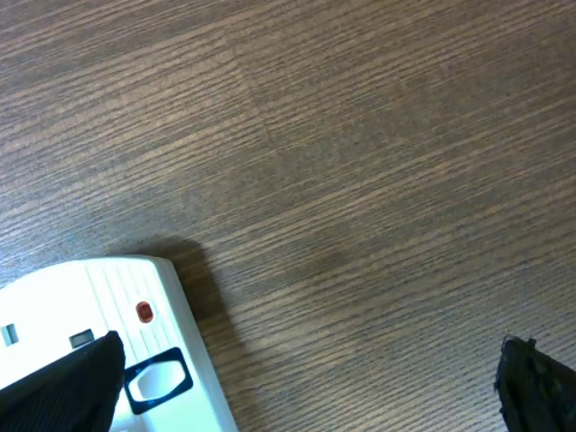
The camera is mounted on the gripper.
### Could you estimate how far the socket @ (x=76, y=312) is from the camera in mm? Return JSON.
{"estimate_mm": 136}

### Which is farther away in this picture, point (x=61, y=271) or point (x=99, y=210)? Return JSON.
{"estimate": "point (x=99, y=210)"}

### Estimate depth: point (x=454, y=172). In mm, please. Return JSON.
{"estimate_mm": 155}

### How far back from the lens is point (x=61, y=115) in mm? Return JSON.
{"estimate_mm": 171}

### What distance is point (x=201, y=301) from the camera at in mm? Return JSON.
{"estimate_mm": 158}

